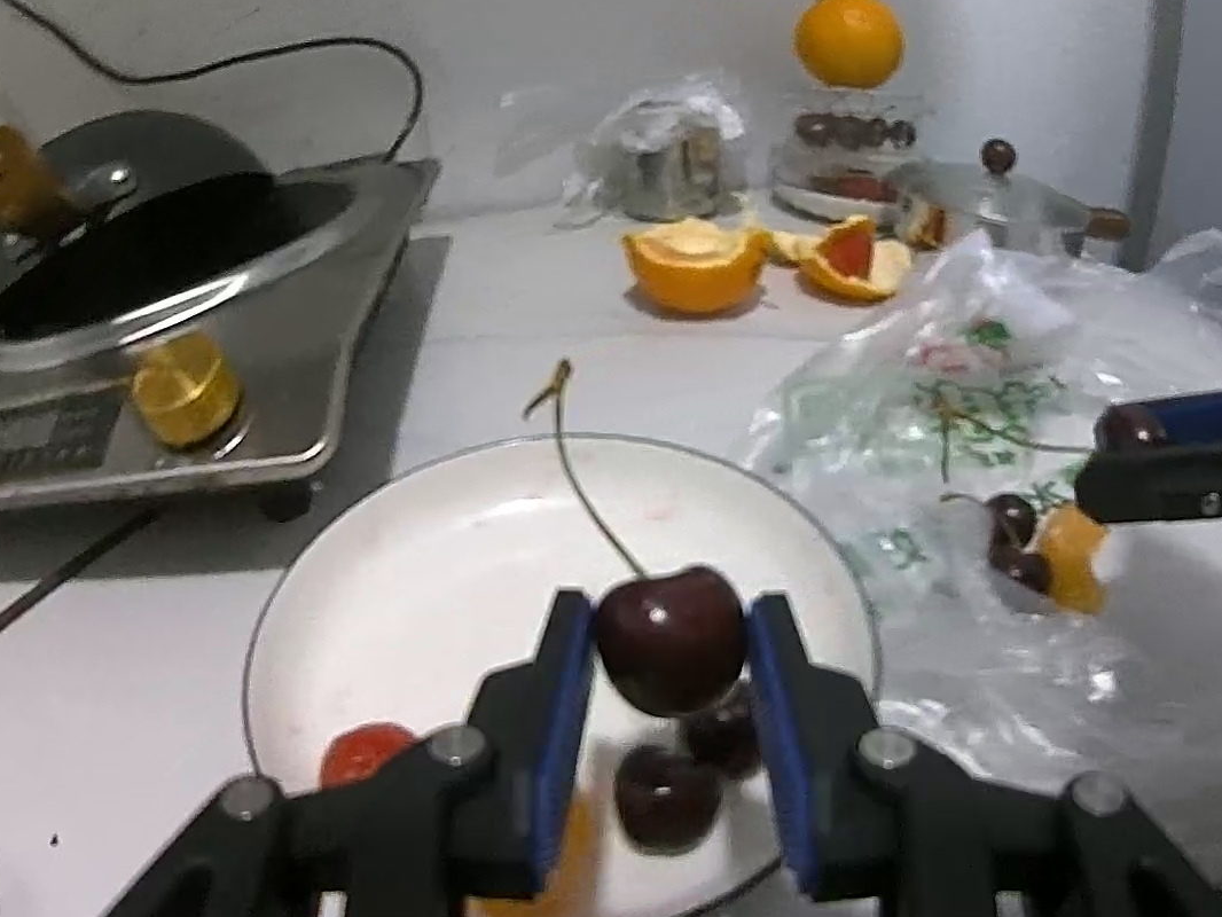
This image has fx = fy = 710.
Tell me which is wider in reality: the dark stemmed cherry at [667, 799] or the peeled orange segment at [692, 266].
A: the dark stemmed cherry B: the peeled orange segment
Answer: B: the peeled orange segment
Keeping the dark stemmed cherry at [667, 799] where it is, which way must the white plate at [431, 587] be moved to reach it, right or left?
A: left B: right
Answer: B: right
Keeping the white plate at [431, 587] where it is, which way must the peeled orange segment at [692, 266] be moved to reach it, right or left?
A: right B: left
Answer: B: left
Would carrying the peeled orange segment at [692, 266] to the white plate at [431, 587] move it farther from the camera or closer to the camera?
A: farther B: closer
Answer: B: closer
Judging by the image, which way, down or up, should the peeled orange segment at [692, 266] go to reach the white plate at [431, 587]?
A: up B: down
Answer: B: down
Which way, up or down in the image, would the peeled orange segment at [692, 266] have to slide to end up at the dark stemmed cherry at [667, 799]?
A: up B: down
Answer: B: down
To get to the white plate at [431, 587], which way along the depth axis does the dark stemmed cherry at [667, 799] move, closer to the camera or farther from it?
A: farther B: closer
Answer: A: farther
